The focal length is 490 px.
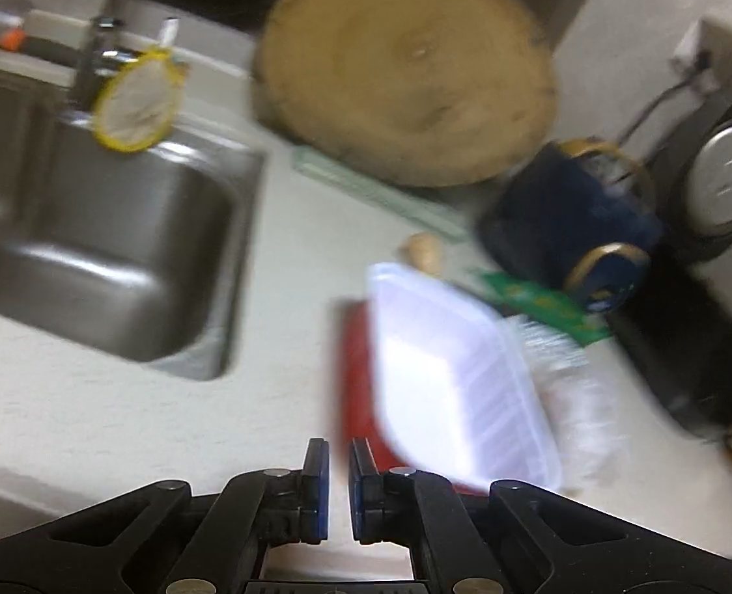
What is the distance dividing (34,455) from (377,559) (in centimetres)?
16.5

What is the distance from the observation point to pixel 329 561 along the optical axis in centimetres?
19.7

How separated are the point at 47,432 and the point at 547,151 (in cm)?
59.9

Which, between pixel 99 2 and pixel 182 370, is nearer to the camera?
pixel 182 370

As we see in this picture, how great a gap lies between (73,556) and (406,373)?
301 mm

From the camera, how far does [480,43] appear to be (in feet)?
1.86

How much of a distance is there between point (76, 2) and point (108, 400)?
23.64 inches

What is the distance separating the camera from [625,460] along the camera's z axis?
1.386ft

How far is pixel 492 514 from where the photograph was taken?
8.6 cm

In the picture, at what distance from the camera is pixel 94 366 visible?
21.4cm

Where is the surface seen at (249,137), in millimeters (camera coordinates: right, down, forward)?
(-142, -200, 574)

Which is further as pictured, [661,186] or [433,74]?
[661,186]

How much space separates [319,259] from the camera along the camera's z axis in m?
0.41

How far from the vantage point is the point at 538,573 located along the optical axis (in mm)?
65

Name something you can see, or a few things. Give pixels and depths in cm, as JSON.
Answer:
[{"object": "steel sink", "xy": [27, 215], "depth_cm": 50.4}]

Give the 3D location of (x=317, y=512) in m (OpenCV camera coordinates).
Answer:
(-0.010, 0.046, 0.098)

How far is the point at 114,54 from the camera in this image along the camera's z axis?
0.44 meters

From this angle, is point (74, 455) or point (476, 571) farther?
point (74, 455)
